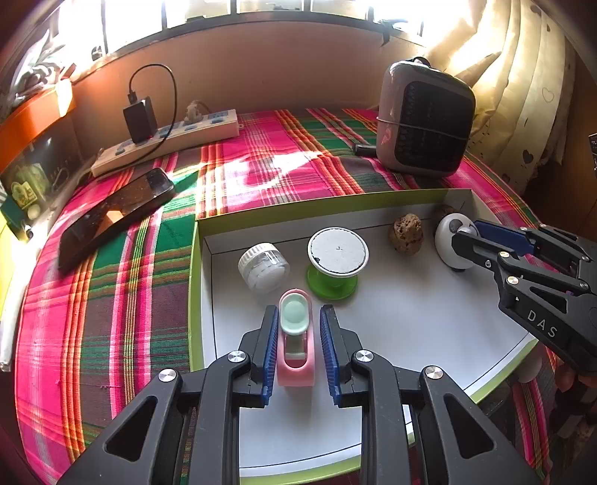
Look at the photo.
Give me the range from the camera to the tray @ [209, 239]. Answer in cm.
around 14.5 centimetres

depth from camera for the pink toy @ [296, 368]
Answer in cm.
around 9.5 centimetres

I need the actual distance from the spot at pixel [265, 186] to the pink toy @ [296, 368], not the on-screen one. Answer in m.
around 0.168 metres

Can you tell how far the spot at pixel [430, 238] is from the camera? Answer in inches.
around 6.8 inches

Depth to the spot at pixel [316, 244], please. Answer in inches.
around 5.0 inches

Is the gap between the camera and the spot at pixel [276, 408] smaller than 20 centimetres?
yes

